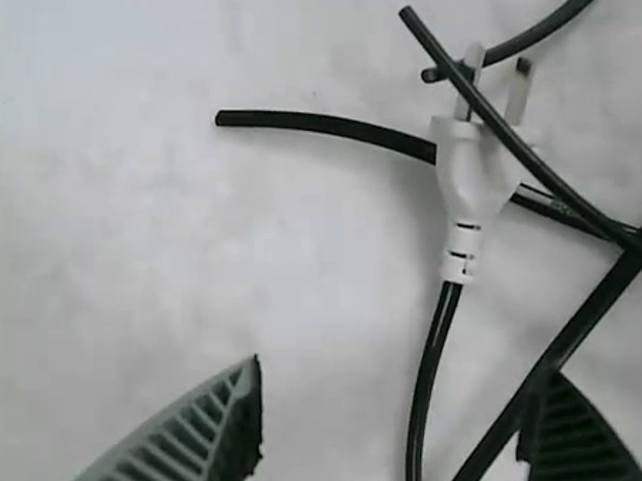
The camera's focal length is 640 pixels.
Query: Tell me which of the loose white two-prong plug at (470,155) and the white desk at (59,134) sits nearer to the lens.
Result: The loose white two-prong plug
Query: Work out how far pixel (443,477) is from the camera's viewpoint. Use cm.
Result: Roughly 15.3 centimetres
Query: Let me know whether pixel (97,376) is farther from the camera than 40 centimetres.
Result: Nope
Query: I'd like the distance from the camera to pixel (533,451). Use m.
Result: Roughly 0.102 metres
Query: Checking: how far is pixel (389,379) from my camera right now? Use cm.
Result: Roughly 16.0 centimetres
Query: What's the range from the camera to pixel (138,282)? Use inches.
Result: Roughly 7.0 inches
